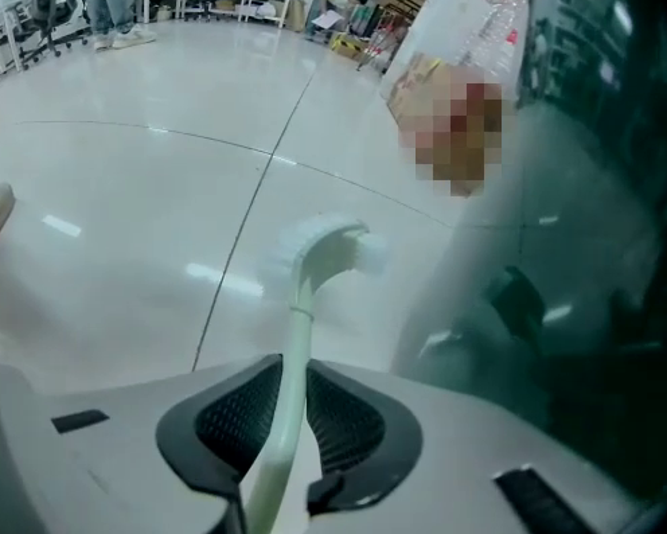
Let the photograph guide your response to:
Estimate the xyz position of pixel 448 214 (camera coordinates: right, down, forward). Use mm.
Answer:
(328, -143, 543)

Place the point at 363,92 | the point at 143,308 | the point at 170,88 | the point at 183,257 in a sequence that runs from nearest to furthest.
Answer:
1. the point at 143,308
2. the point at 183,257
3. the point at 170,88
4. the point at 363,92

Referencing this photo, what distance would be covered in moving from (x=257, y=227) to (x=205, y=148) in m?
0.20

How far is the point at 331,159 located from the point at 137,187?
15.13 inches

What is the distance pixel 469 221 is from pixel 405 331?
0.49 metres

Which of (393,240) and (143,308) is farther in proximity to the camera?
(393,240)

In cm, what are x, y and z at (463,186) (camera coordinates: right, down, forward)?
(48.2, -28.4, 67.1)

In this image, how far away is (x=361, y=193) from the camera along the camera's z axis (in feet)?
1.33

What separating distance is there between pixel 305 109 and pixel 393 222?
445 millimetres

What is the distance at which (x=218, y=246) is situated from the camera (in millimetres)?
239

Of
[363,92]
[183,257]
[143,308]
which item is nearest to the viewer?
[143,308]

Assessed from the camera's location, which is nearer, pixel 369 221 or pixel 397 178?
pixel 369 221

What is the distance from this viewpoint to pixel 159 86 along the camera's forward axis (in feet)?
1.08

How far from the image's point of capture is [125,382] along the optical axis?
13.3 centimetres

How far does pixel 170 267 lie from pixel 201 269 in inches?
1.59

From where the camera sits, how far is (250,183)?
0.30m

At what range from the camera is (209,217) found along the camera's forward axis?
24.8cm

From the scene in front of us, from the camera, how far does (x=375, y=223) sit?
1.241ft

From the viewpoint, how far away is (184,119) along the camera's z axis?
306 mm

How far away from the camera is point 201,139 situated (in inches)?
11.75

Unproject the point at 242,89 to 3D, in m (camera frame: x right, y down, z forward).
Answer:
(-0.259, -0.552, 0.458)

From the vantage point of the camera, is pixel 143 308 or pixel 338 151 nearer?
pixel 143 308

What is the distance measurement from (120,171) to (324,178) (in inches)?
14.79
